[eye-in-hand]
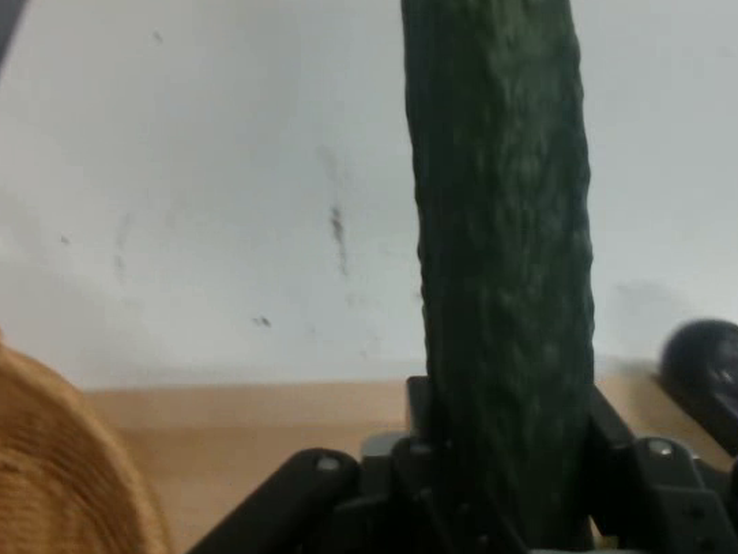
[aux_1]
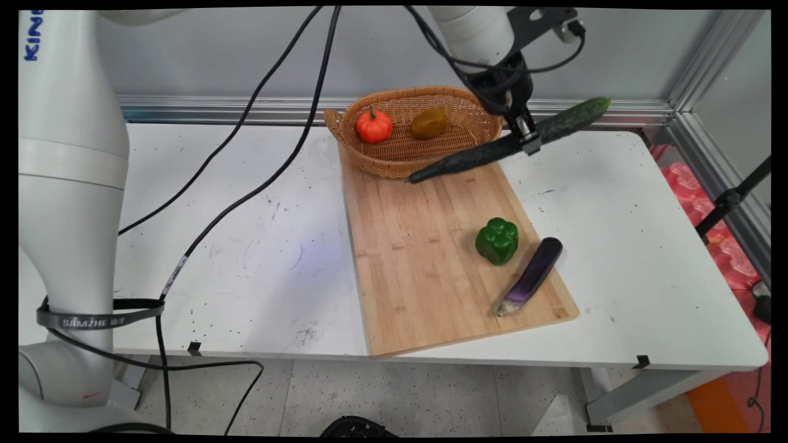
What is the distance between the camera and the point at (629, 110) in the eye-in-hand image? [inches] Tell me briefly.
About 17.1 inches.

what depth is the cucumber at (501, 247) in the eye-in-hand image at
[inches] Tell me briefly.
5.3 inches or so.

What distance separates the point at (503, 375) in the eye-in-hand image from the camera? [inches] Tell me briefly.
It's about 5.4 inches away.

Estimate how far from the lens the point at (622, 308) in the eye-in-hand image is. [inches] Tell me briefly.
Roughly 15.9 inches.

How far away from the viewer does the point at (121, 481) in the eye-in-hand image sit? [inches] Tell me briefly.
12.0 inches or so.

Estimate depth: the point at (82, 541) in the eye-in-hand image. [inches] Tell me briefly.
It's roughly 14.6 inches from the lens.

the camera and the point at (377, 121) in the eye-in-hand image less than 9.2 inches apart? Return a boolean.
false

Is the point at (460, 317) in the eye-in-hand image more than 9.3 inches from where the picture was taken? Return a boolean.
false

